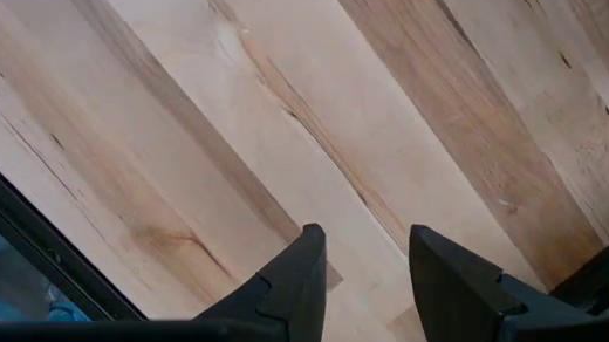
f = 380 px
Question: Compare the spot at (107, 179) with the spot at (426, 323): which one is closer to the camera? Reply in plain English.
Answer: The spot at (426, 323), by the look of it.

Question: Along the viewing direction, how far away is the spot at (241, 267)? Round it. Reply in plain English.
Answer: 21 centimeters from the camera.

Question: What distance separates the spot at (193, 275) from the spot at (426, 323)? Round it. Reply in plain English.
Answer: I get 15 centimeters.

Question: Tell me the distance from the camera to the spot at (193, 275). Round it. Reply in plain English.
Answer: Somewhere near 21 centimeters.

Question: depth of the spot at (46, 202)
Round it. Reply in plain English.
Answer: The depth is 20 centimeters.

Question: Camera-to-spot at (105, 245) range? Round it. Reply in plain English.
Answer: About 21 centimeters.

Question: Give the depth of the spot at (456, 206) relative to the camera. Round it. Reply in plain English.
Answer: That's 21 centimeters.

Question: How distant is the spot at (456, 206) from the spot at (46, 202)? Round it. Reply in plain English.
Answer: It's about 21 centimeters.

